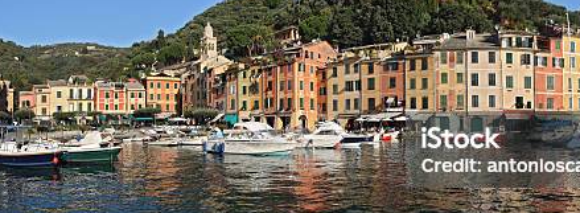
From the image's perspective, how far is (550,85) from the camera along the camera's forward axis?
70305 millimetres

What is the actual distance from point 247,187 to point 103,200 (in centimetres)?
635

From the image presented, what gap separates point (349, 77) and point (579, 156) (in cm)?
4030

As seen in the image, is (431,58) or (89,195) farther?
(431,58)

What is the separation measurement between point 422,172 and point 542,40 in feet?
158

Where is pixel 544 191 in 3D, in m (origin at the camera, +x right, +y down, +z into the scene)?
(10.58, 3.52, 24.06)

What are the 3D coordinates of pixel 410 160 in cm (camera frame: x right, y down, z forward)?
(797, 359, 3900)

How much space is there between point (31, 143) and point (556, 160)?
34445mm

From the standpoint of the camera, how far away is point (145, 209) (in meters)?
21.9

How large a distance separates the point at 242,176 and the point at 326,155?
15.4m

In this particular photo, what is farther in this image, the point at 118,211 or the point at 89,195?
the point at 89,195

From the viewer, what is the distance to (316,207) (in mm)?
21403

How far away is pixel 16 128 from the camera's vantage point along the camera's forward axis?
161 ft

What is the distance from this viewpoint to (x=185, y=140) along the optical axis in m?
65.5

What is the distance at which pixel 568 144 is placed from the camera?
50.0 metres

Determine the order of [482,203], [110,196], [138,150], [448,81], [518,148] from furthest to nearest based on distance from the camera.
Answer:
[448,81]
[138,150]
[518,148]
[110,196]
[482,203]

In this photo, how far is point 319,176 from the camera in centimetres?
3145

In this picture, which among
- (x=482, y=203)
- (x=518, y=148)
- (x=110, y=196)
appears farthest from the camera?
(x=518, y=148)

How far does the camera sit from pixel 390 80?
7449 centimetres

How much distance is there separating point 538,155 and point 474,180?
60.7 ft

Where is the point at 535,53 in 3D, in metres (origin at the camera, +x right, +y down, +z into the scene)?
(29.49, -6.35, 69.48)

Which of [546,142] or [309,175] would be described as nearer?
[309,175]

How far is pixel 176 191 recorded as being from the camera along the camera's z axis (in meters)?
26.9
